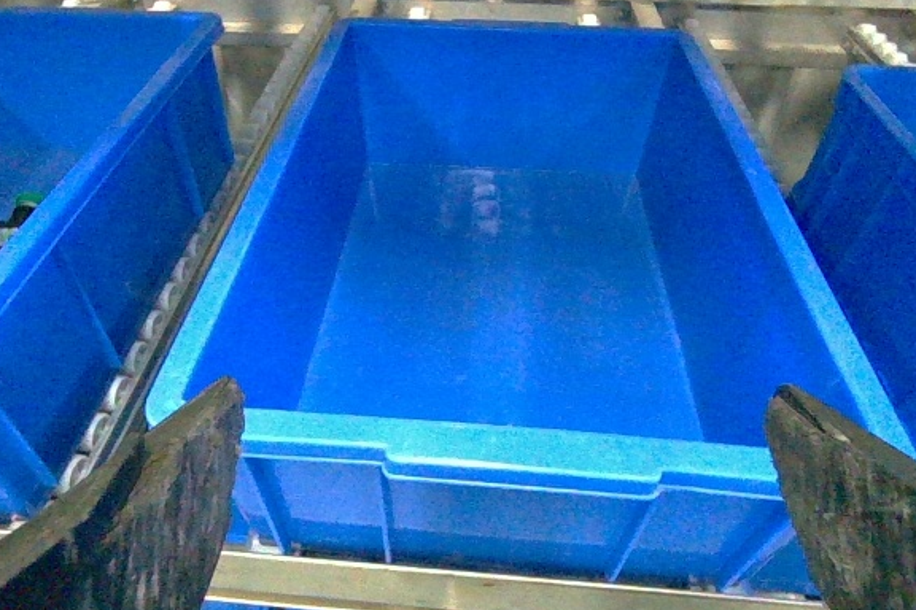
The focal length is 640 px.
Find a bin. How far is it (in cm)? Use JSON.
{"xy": [511, 299], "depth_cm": 59.2}
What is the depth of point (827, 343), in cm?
31.8
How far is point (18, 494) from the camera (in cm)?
38.7
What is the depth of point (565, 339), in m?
0.55
